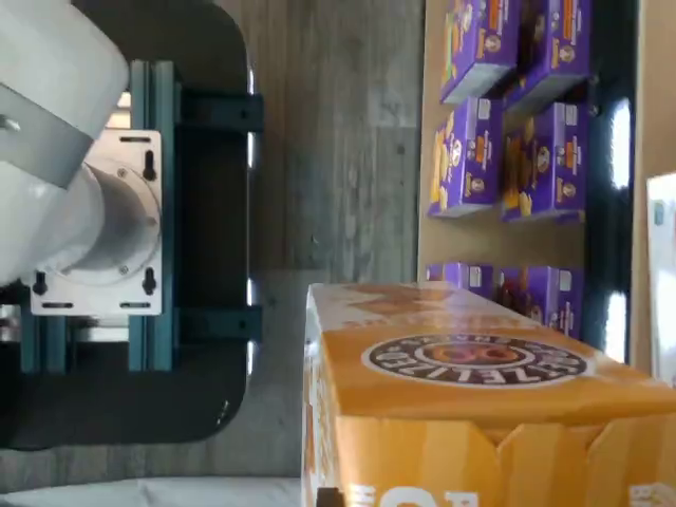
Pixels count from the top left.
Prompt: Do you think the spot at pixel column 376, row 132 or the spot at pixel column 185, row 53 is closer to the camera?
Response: spot at pixel column 185, row 53

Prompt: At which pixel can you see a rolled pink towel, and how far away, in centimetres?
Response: No rolled pink towel in view.

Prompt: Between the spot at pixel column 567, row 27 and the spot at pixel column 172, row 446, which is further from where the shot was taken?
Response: spot at pixel column 172, row 446

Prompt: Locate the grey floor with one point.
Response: column 333, row 158

